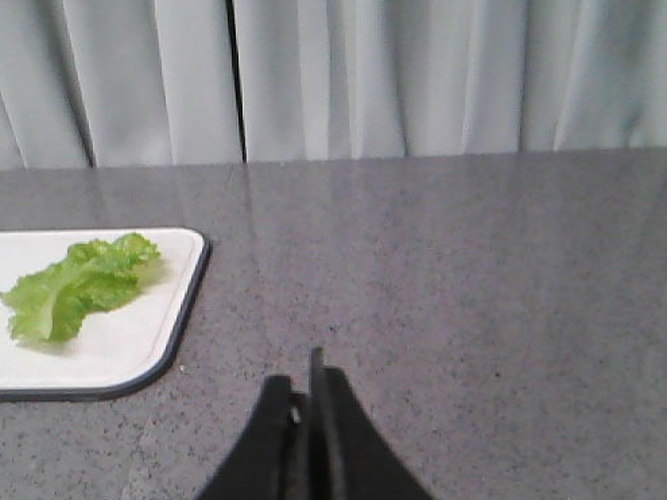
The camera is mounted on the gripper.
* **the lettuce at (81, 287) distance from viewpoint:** 542mm
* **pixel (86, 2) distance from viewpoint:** 719mm
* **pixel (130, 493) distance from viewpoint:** 384mm
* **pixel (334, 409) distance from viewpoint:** 97mm
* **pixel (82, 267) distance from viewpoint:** 546mm
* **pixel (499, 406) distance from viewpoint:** 441mm
